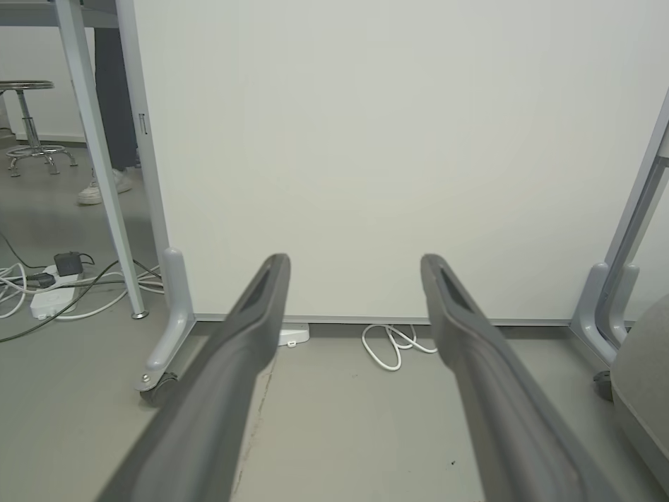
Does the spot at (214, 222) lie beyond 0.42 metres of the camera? yes
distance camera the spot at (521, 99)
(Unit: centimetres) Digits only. 60.0
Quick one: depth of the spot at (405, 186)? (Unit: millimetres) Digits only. 684
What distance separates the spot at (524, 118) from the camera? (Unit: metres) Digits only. 0.615
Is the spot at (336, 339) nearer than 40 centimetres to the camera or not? no
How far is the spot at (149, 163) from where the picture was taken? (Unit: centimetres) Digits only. 68.3
